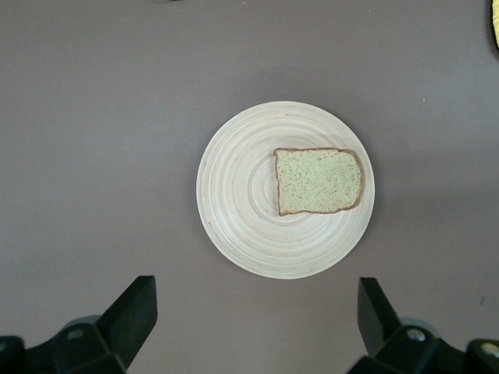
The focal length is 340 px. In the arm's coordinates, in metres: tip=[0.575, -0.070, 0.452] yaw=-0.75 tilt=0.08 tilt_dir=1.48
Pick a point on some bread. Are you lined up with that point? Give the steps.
Bread: at (318, 180)
Where the gripper would land: (285, 197)
Offset right in the picture ≈ 0.055 m
Offset up in the picture ≈ 0.028 m
Picture right, in the arm's axes = (cos(yaw), sin(yaw)) = (cos(-0.75), sin(-0.75)) = (0.732, -0.682)
Picture up, in the arm's axes = (-sin(yaw), cos(yaw)) = (0.682, 0.732)
Move = offset right * picture right + offset up * picture up = 0.055 * (0.732, -0.682) + 0.028 * (0.682, 0.732) = (0.059, -0.017) m
Goal = tip + move = (0.575, -0.070) + (0.059, -0.017) = (0.634, -0.087) m
Length of the move = sqrt(0.059^2 + (-0.017)^2) = 0.061 m
Lined up (within 0.02 m)? 0.061 >= 0.02, so no
